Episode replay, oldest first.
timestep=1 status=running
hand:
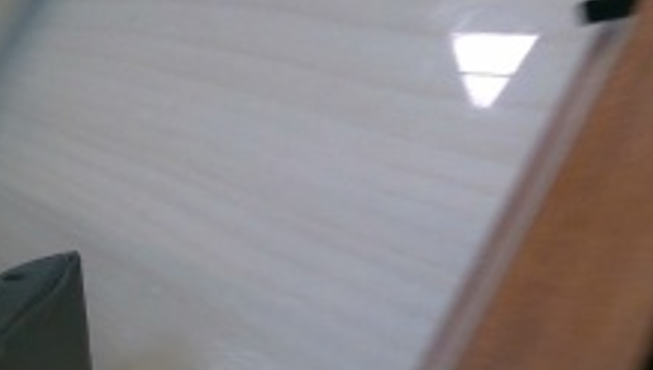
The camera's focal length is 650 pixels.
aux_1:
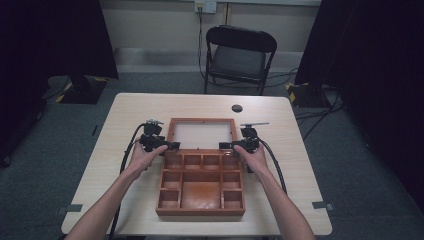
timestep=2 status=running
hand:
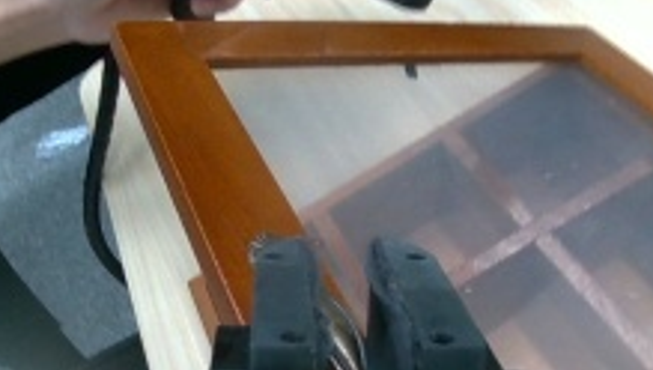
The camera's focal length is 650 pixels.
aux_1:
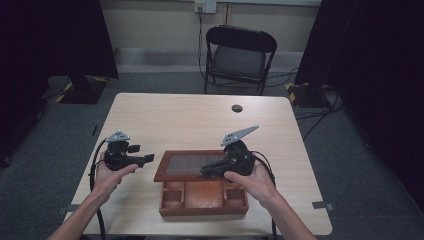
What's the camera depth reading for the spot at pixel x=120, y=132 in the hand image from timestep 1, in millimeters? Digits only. 194
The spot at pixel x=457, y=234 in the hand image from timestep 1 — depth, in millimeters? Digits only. 126
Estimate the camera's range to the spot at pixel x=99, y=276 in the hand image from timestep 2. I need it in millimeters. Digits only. 1404
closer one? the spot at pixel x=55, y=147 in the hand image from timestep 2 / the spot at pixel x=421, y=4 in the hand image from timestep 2 spot at pixel x=421, y=4 in the hand image from timestep 2
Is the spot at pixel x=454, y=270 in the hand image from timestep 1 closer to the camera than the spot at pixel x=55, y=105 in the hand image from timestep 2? Yes
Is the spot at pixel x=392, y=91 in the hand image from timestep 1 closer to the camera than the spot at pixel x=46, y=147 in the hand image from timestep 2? Yes
